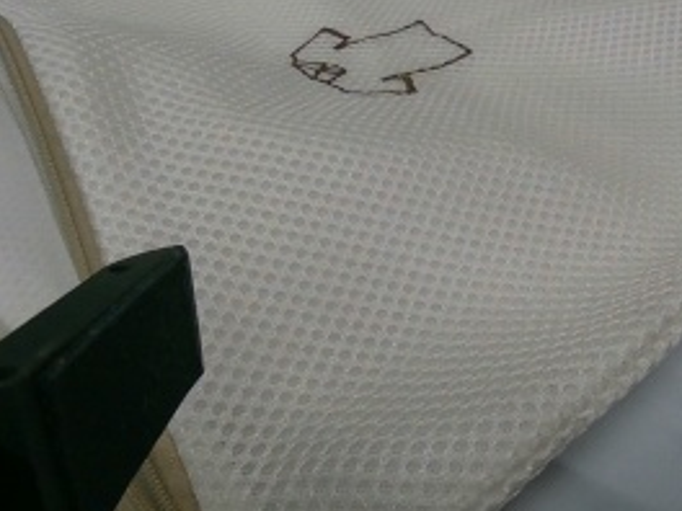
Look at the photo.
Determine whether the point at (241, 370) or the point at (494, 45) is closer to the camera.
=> the point at (241, 370)
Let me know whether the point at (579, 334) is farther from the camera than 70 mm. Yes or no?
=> yes
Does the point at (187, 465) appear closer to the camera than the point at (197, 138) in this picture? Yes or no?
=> yes
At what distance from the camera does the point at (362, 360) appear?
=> approximately 139 mm
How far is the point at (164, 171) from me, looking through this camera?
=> approximately 165 mm
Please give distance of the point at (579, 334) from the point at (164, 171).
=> approximately 120 mm
